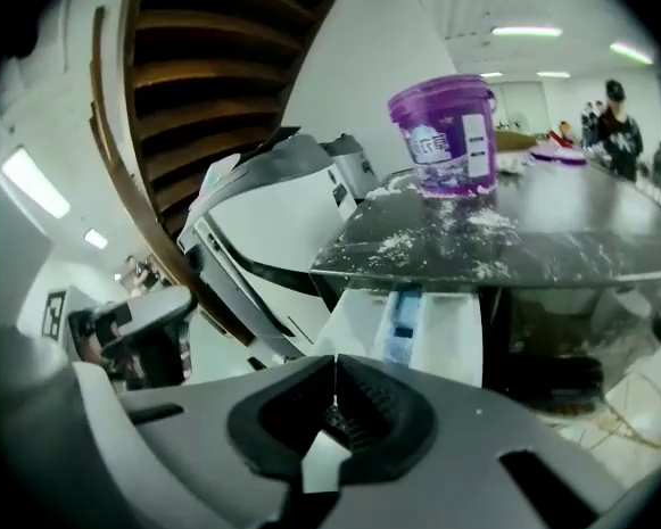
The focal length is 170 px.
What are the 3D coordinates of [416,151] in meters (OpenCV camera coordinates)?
(0.131, -0.174, 0.220)

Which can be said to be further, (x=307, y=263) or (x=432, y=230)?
(x=307, y=263)

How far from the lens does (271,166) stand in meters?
0.378

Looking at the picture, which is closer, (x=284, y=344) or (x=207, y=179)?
(x=207, y=179)

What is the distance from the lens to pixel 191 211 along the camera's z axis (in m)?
0.492

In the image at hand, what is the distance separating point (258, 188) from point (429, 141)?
35.7cm

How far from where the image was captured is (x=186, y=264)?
1.072 metres

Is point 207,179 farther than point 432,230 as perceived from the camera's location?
Yes

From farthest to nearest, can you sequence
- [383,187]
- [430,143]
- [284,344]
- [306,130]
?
[306,130] → [284,344] → [383,187] → [430,143]

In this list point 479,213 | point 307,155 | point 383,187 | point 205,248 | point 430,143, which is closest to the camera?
point 479,213

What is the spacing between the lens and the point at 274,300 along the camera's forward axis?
54.8 cm

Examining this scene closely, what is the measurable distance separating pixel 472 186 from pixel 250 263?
0.542m

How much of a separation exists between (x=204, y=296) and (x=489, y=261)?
5.187ft

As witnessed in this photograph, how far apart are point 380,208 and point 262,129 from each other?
1.726 m

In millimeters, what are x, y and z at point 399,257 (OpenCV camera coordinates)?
(69, -7, 162)

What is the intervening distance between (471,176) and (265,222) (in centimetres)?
42.9

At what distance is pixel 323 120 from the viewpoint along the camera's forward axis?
48.01 inches

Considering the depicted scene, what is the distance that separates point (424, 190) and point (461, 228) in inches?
5.42

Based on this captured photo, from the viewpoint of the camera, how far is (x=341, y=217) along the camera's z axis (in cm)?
52.3

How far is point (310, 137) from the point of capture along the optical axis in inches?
19.67

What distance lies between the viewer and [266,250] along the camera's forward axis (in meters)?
0.459

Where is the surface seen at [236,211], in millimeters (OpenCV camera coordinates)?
(-242, -138, 401)

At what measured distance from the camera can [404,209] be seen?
9.94 inches
